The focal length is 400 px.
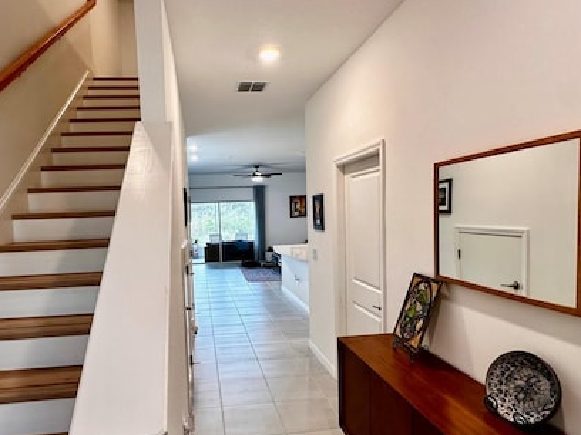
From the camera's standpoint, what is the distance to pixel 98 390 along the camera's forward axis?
81cm

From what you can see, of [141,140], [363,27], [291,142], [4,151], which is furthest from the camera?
[291,142]

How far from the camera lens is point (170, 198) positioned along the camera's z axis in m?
1.51

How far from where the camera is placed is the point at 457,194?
6.17 feet

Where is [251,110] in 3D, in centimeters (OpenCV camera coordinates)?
(-46, -118, 446)

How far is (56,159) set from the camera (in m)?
2.92

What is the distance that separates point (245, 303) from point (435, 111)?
507 cm

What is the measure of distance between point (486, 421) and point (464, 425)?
81mm

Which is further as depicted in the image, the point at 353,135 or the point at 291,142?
the point at 291,142

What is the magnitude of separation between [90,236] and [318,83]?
2.37 meters

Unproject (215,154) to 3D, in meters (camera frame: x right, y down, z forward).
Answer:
(-1.45, -1.18, 7.45)

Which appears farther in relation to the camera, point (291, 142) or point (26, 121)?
point (291, 142)

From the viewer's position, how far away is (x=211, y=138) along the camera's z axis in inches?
232

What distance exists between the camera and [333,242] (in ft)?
11.5

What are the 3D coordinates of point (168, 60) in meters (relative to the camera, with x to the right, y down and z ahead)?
(-0.71, -0.90, 2.25)

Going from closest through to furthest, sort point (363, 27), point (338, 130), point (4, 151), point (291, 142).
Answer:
point (4, 151) → point (363, 27) → point (338, 130) → point (291, 142)

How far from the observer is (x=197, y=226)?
37.6ft

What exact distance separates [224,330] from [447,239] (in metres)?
3.67

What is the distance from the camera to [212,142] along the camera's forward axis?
623 cm

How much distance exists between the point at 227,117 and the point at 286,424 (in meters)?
3.35

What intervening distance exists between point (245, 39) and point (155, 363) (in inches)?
89.2

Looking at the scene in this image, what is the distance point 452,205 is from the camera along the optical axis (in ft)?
6.31

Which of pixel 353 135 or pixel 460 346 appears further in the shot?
pixel 353 135
